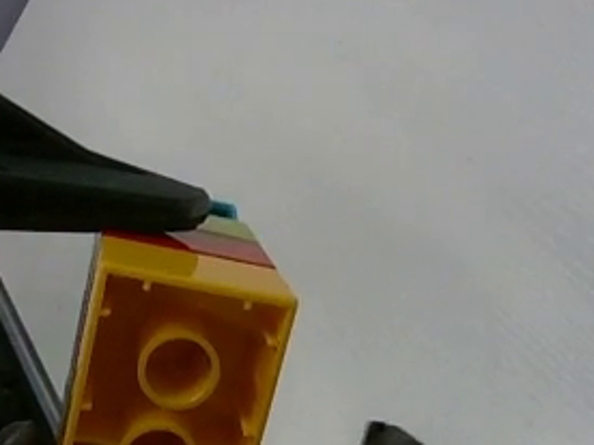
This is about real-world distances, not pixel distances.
> How far does the spot at pixel (63, 282) sit from the spot at pixel (35, 362)?
5.6 centimetres
> How far from the spot at pixel (541, 308) is the spot at pixel (295, 104)?
17.1 centimetres
> For this image, determine the depth of the spot at pixel (582, 56).
35.1 centimetres
> Let me know how far beyond the spot at pixel (295, 104) the spot at pixel (63, 282) sits along the viewing direction.
9.3 centimetres
> Give the depth of the spot at pixel (149, 104) relative to the camera.
52.0 centimetres
